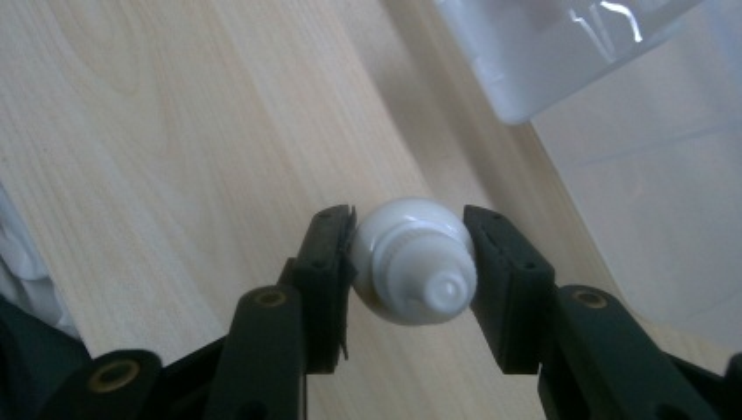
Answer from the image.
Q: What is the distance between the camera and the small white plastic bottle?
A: Somewhere near 7.8 cm.
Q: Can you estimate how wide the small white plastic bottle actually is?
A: The small white plastic bottle: about 2.7 cm.
